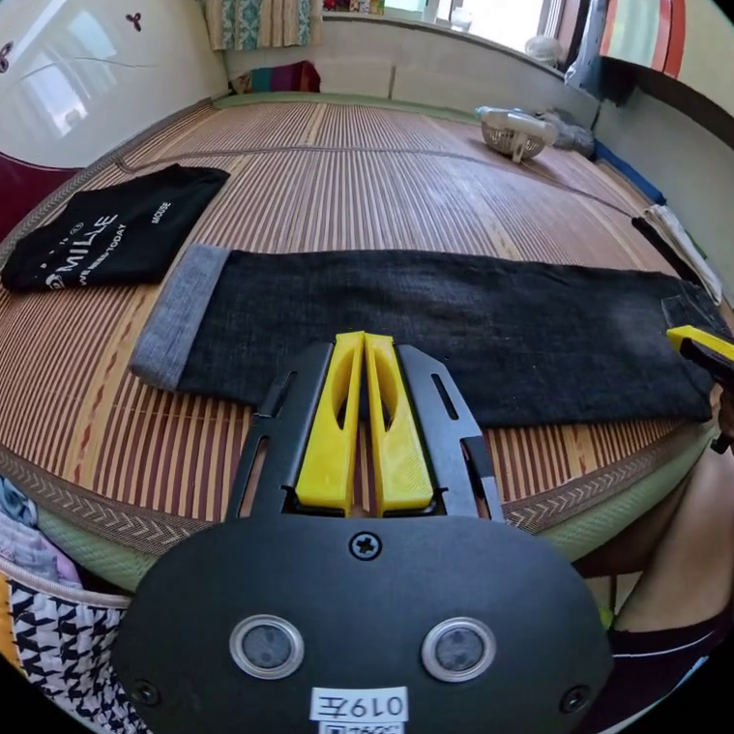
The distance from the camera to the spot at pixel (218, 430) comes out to 0.274 m.
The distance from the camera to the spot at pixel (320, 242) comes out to 0.435 m.
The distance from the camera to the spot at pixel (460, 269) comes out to 0.400 m.
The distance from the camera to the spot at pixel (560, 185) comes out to 0.833 m.
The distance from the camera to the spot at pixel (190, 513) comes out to 0.227 m.
